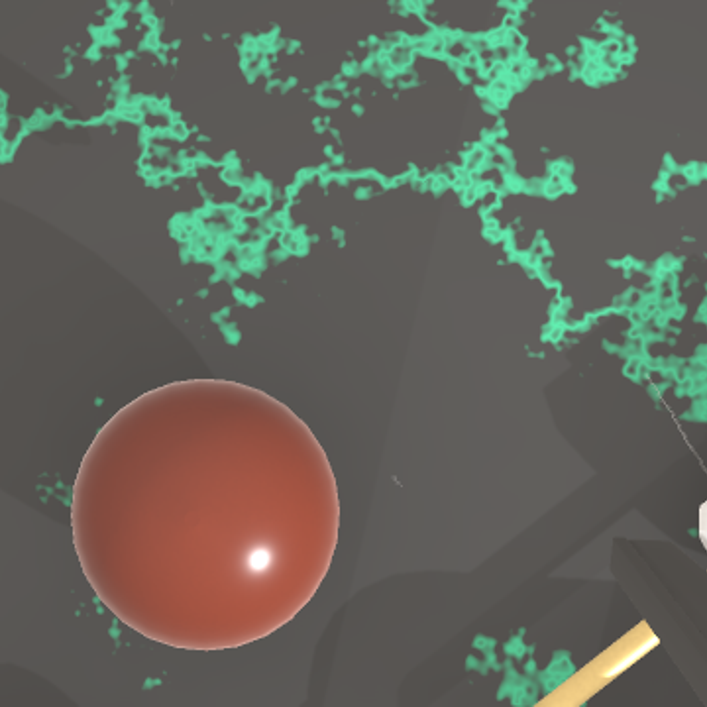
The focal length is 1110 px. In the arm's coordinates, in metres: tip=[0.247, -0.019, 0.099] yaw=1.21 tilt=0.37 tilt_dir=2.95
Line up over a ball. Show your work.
Ball: pixel (205, 515)
Going straight down, the gripper lands at: (208, 537)
Error right in the image ≈ -0.001 m
Error up in the image ≈ 0.003 m
Image right, in the arm's axes = (cos(yaw), sin(yaw)) = (cos(1.21), sin(1.21)) = (0.353, 0.936)
Image up, in the arm's axes = (-sin(yaw), cos(yaw)) = (-0.936, 0.353)
Move = error right * image right + error up * image up = -0.001 * (0.353, 0.936) + 0.003 * (-0.936, 0.353) = (-0.003, 0.000) m
Target = tip + move = (0.247, -0.019) + (-0.003, 0.000) = (0.244, -0.019) m
Distance to move = sqrt((-0.003)^2 + 0.000^2) = 0.003 m
Lined up before moving (within 0.02 m)? 0.003 < 0.02, so yes
